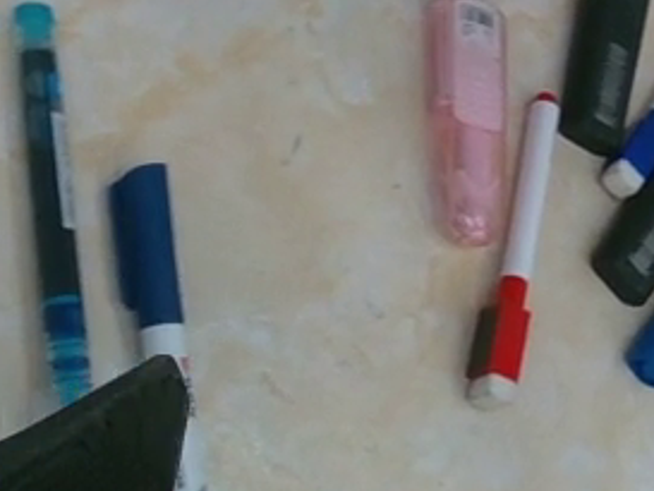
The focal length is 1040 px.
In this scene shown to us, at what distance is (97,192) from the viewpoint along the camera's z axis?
0.900 ft

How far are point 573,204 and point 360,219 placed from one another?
0.084 meters

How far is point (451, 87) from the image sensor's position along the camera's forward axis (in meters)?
0.321

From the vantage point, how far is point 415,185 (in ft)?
1.046

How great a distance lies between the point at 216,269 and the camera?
282 millimetres

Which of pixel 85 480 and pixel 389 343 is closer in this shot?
pixel 85 480

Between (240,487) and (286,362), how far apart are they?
0.035 m

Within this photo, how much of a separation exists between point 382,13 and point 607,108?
0.278ft

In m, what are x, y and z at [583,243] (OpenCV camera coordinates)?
(0.087, -0.001, 0.343)

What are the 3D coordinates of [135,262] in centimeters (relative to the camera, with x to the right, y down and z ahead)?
(-4.5, 0.4, 26.5)

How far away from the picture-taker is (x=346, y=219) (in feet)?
1.000

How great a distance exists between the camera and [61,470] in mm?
111

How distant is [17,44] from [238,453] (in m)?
0.117

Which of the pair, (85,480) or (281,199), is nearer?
(85,480)

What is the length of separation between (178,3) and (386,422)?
13.1 cm

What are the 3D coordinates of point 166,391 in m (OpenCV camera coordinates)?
(-0.020, 0.019, 0.142)

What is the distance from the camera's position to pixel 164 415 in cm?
14.2

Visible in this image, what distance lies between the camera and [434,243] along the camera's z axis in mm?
316

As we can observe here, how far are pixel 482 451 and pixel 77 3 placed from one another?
0.549 ft

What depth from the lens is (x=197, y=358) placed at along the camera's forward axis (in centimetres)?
27.3
